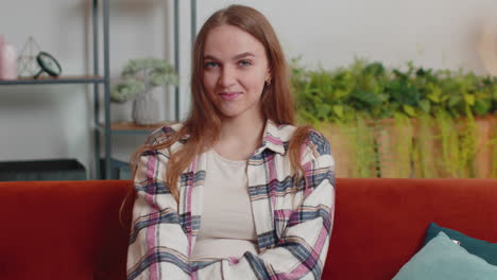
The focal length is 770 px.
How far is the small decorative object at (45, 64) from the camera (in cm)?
379.3
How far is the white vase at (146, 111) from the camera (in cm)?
395.1
